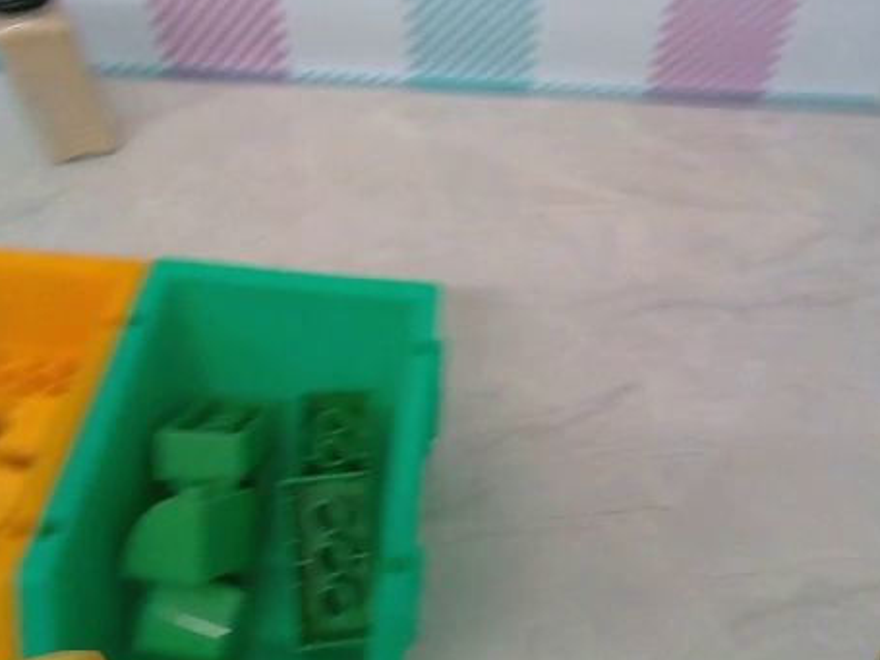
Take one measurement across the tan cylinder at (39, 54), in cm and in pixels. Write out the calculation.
Actual size ≈ 4.1 cm
Opposite edges: (5, 70), (76, 38)
Apparent size = √((76 - 5)² + (70 - 38)²) = 78 px
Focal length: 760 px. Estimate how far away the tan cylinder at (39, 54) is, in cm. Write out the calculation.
Distance from the camera = focal length × actual size / apparent size = 760 × 4.1 / 78 = 39.9 cm
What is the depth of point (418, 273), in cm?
42.3
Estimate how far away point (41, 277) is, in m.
0.31
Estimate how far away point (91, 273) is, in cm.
30.8
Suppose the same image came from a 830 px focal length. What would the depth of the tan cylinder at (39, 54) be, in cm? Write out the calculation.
Distance from the camera = focal length × actual size / apparent size = 830 × 4.1 / 78 = 43.6 cm
